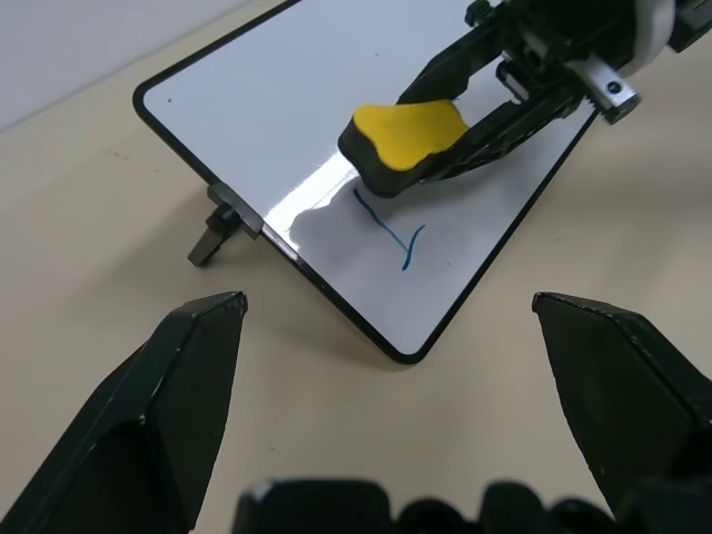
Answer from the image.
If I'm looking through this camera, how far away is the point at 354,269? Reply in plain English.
The z-distance from the camera to the point at 354,269 is 22.0cm.

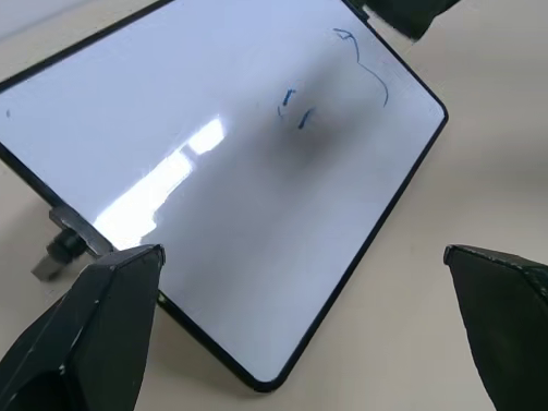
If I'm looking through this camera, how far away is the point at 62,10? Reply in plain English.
The z-distance from the camera to the point at 62,10 is 53.0cm.

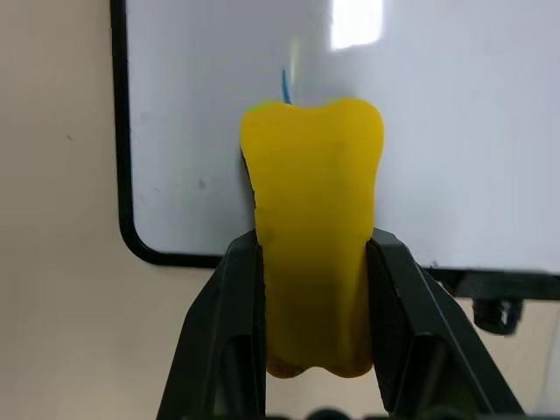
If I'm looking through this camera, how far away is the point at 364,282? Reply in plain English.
The z-distance from the camera to the point at 364,282 is 8.2cm.

